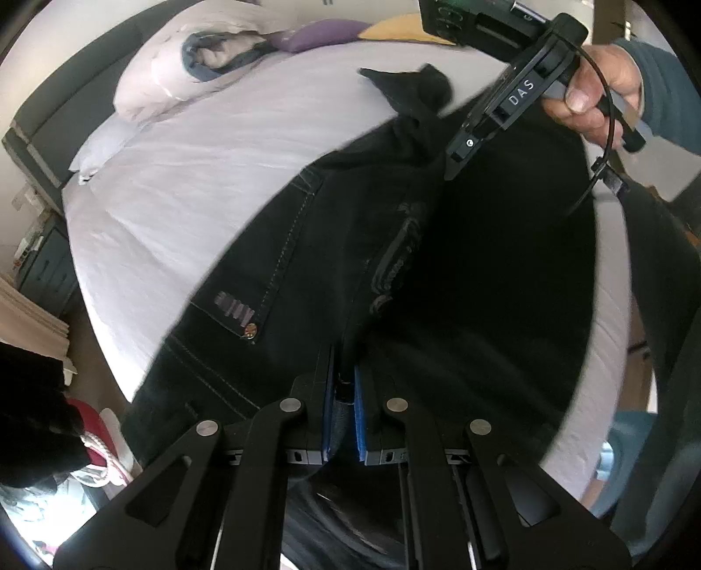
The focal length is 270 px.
(1) how much further is the spot at pixel (150, 111) than the bed @ (184, 176) from the cam
Solution: 24.2 cm
